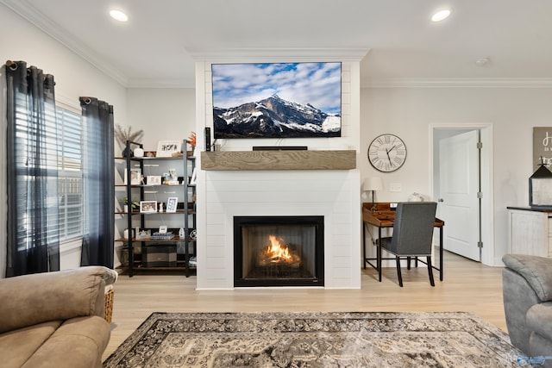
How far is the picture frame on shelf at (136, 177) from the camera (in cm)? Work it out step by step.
Edges: (136, 168), (136, 185)
Actual size ≈ 22.2 cm
Size in pixels = 185 − 168 = 17 px
Focal length ≈ 280 px
Depth = focal length × actual size / size in pixels = 280 × 22.2 / 17 = 365.6 cm
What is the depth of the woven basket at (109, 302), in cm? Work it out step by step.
Edges: (110, 286), (109, 323)
Actual size ≈ 28.4 cm
Size in pixels = √((110 − 109)² + (323 − 286)²) = 37 px
Depth = focal length × actual size / size in pixels = 280 × 28.4 / 37 = 214.9 cm
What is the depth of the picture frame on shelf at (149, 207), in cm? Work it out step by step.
Edges: (139, 207), (157, 207)
Actual size ≈ 23.3 cm
Size in pixels = 157 − 139 = 18 px
Depth = focal length × actual size / size in pixels = 280 × 23.3 / 18 = 362.4 cm
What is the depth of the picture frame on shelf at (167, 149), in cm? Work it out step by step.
Edges: (156, 148), (181, 148)
Actual size ≈ 34.1 cm
Size in pixels = 181 − 156 = 25 px
Depth = focal length × actual size / size in pixels = 280 × 34.1 / 25 = 381.9 cm
